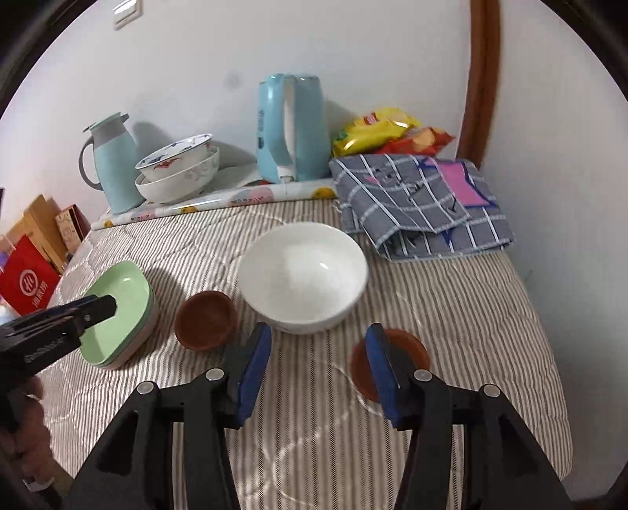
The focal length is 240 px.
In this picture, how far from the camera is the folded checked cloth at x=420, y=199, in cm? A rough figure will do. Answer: 32 cm.
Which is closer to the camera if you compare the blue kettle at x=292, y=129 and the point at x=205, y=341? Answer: The point at x=205, y=341.
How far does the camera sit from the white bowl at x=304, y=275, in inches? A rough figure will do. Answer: 10 in.
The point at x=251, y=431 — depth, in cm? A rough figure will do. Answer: 17 cm.
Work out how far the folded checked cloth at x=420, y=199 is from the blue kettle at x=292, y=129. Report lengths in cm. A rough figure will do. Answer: 23 cm.
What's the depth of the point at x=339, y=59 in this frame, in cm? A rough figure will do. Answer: 36 cm.
